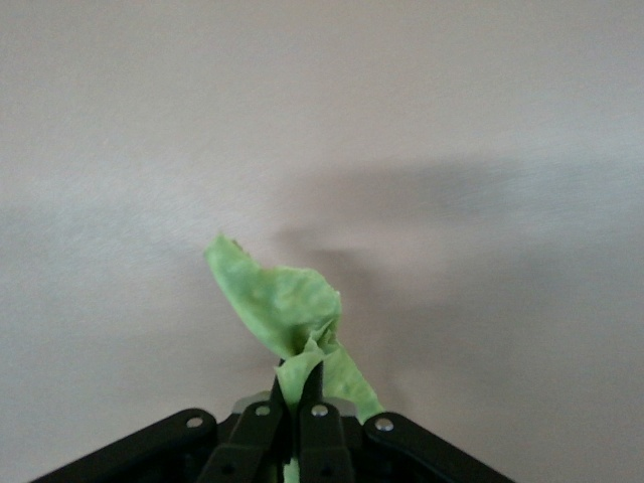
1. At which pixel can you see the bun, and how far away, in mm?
This image doesn't seem to have a bun in it.
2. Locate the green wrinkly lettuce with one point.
(277,298)
